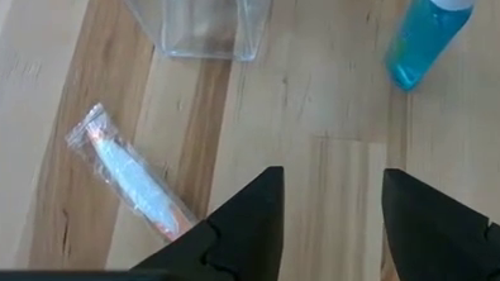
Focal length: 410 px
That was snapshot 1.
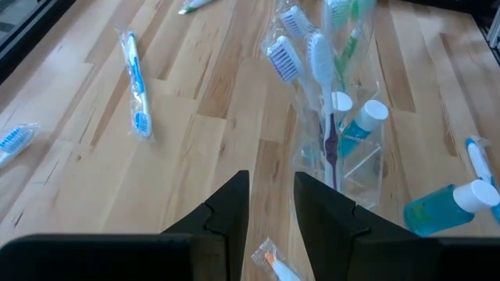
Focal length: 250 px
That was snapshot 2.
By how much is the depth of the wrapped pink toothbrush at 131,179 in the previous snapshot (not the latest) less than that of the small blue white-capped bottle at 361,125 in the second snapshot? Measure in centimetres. 3.5 cm.
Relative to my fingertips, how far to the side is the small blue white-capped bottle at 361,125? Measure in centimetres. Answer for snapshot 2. Right by 9.3 cm.
